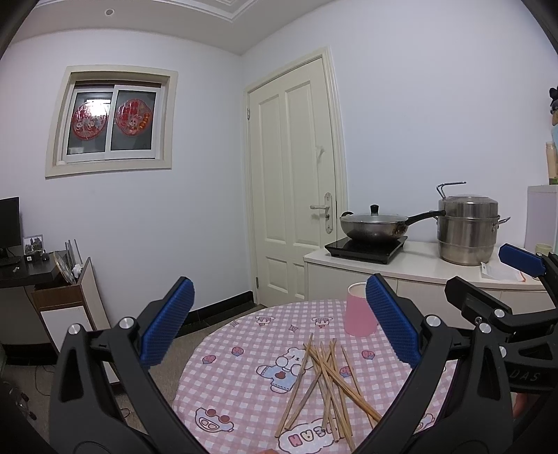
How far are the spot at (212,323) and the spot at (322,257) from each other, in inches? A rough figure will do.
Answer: 50 inches.
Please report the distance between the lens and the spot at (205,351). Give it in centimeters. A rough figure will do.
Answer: 38 centimeters.
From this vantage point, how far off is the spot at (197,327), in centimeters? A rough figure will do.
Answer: 152 centimeters.
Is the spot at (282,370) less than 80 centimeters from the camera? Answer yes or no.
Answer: Yes.
